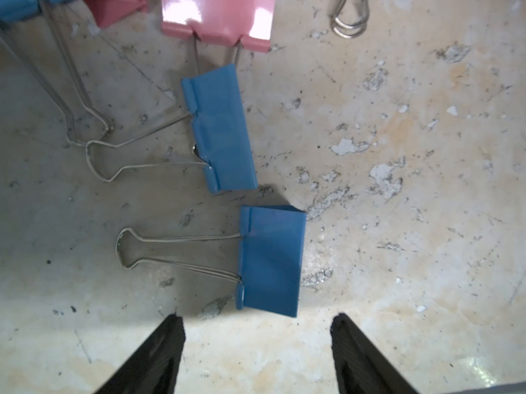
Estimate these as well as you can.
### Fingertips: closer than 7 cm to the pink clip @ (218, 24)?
nope

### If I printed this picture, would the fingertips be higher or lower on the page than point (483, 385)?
higher

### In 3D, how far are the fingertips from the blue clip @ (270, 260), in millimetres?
27 mm

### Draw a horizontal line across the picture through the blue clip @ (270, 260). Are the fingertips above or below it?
below

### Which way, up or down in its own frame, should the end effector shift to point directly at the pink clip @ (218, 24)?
up

